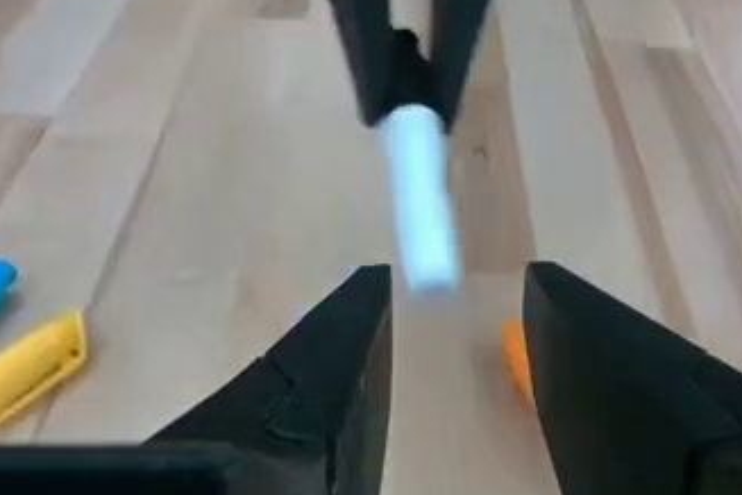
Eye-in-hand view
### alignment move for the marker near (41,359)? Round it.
0.10 metres left, 0.05 metres down

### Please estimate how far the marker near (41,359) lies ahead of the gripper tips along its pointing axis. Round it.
About 0.06 metres

